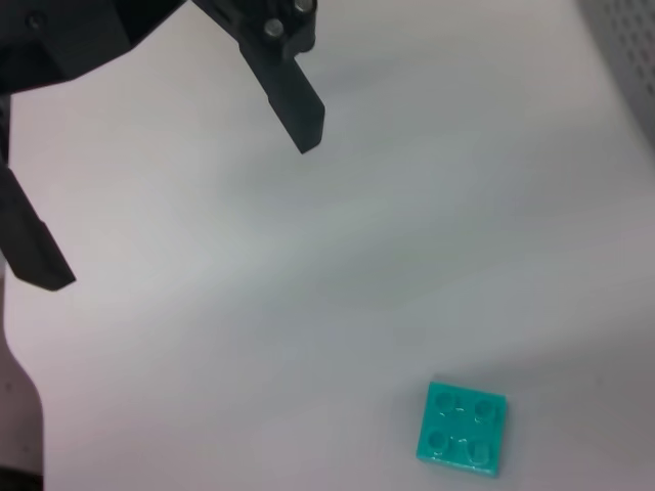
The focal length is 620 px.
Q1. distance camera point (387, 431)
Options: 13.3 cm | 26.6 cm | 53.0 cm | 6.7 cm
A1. 26.6 cm

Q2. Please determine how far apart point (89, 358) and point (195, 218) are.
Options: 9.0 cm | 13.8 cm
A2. 9.0 cm

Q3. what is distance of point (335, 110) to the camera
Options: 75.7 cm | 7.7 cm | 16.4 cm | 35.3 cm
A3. 35.3 cm

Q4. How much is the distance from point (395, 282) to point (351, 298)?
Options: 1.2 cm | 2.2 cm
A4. 2.2 cm

